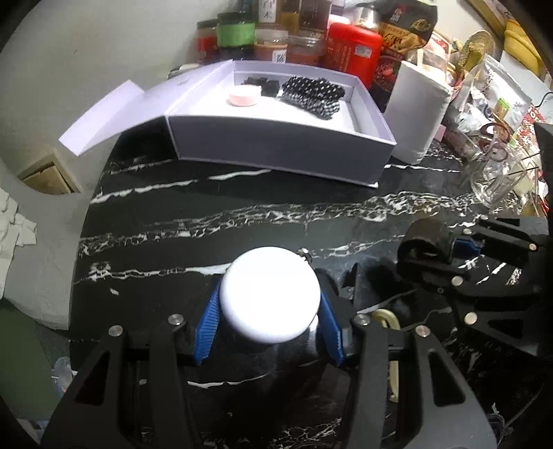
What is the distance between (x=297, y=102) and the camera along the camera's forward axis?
0.289m

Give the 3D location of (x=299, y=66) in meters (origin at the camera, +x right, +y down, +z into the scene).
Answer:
(0.047, -0.270, 0.289)

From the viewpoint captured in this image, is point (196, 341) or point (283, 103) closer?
point (196, 341)

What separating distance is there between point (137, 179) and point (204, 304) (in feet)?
0.611

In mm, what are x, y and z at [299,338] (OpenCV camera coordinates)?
(19, 81, 134)

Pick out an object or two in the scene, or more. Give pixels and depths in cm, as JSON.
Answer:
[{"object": "round white disc", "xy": [270, 294], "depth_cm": 9.5}, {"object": "black marble tabletop", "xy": [242, 213], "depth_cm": 18.7}]

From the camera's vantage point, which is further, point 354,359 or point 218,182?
point 218,182

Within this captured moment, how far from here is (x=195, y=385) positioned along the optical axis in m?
0.108

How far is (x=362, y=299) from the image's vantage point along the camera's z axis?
0.500 feet

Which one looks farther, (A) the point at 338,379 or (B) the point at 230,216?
(B) the point at 230,216

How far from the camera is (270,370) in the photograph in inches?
4.74

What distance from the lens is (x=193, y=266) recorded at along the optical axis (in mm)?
156

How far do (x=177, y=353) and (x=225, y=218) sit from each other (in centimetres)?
13.3

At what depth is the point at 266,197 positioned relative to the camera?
0.199m

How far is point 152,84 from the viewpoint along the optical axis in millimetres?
394

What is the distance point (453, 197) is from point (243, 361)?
336 mm

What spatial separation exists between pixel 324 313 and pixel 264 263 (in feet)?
0.124

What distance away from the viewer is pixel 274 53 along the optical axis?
279mm
